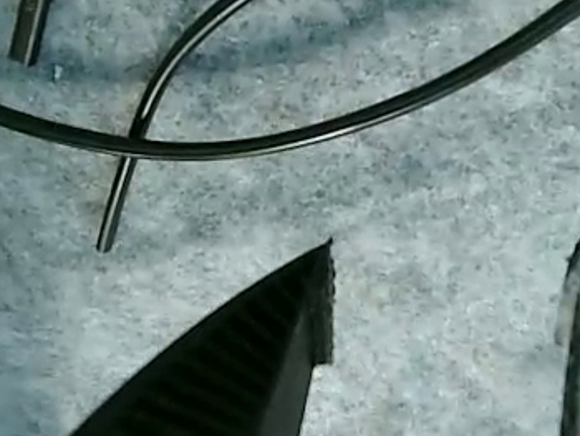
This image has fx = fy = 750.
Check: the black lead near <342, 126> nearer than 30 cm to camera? Yep
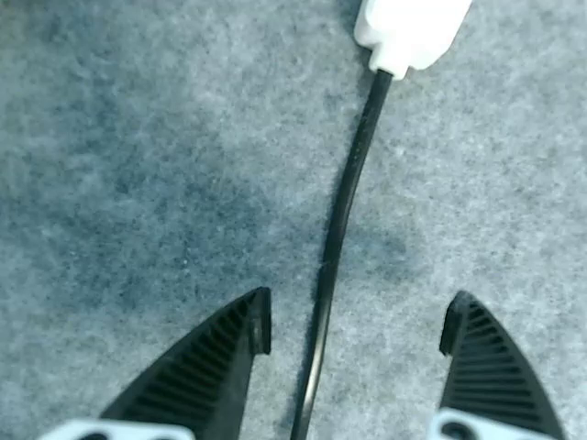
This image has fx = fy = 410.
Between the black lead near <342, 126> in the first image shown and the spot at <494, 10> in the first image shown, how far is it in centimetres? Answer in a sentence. I get 3.7 cm.
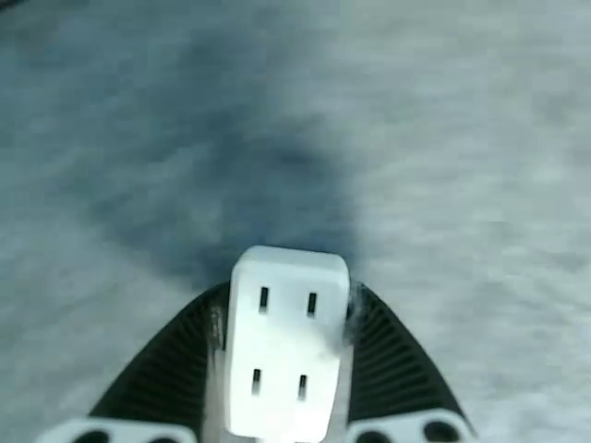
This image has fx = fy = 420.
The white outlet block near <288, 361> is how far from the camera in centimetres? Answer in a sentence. Its depth is about 10.9 cm.
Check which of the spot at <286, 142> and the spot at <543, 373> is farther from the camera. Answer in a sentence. The spot at <543, 373> is the more distant one.
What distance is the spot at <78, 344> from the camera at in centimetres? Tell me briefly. Roughly 12.7 cm.
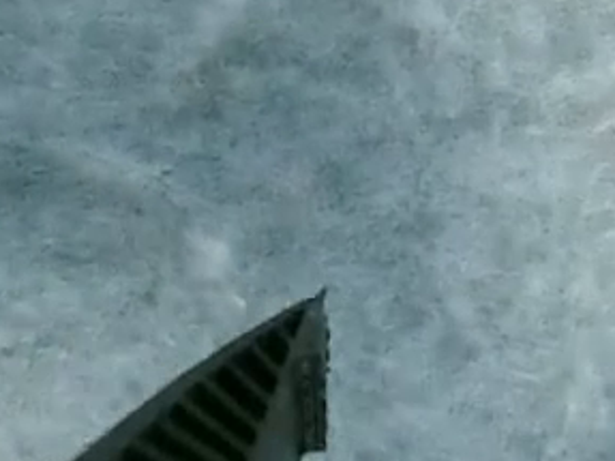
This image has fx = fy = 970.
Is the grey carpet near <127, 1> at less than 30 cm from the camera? Yep
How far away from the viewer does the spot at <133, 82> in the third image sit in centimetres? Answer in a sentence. That's 10.3 cm.
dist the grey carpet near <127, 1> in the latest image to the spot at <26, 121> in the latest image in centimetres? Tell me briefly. Approximately 3.4 cm.
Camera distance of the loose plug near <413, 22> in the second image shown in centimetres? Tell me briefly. Maybe 11.9 cm.
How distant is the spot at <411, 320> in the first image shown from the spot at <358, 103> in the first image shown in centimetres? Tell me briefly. Close to 6.3 cm.
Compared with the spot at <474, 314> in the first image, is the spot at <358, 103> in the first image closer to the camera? Yep
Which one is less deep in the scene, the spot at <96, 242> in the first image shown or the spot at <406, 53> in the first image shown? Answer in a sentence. The spot at <406, 53> in the first image shown is closer to the camera.
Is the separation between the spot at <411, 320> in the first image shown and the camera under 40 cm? Yep
